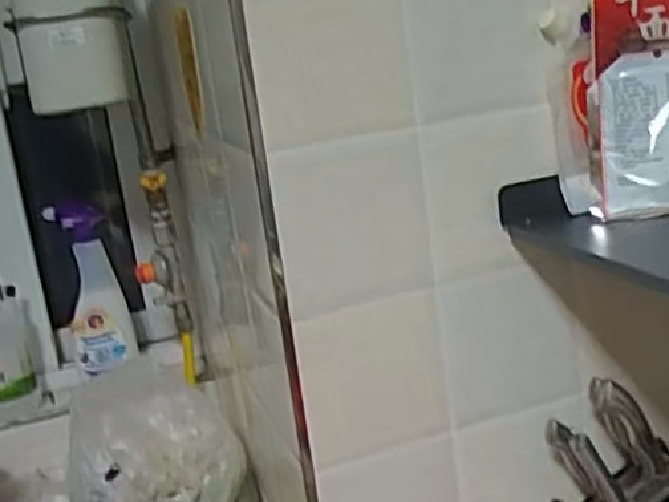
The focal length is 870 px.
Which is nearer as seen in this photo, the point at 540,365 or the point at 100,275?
the point at 540,365

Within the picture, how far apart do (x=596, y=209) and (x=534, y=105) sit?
114 millimetres

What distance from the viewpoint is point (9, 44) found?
1.031 metres

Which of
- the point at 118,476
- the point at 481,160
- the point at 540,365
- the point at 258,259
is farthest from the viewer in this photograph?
the point at 258,259

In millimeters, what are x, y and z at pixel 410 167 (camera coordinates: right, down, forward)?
(70, -75, 784)

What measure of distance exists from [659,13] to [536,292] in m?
0.292

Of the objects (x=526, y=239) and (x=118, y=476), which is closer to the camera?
(x=526, y=239)

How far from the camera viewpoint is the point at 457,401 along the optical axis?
84.5cm

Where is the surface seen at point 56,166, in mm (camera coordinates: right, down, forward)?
(-404, -123, 1261)

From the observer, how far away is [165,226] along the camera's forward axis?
4.068ft

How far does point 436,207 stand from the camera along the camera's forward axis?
80.9cm

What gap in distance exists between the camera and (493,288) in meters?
0.846

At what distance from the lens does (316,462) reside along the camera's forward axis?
817 millimetres

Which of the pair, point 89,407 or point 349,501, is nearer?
point 349,501

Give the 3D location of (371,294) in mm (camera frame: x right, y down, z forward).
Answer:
(34, 39, 794)

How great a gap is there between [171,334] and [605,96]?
86.9 cm

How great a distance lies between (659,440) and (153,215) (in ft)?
2.376

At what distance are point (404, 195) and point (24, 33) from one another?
523 mm

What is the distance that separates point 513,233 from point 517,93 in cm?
13.3

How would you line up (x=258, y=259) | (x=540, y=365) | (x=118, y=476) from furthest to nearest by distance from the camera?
(x=258, y=259), (x=118, y=476), (x=540, y=365)

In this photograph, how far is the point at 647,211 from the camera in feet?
2.554

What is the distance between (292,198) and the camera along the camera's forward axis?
80.4 centimetres

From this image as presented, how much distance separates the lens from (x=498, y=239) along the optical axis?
82.7 centimetres
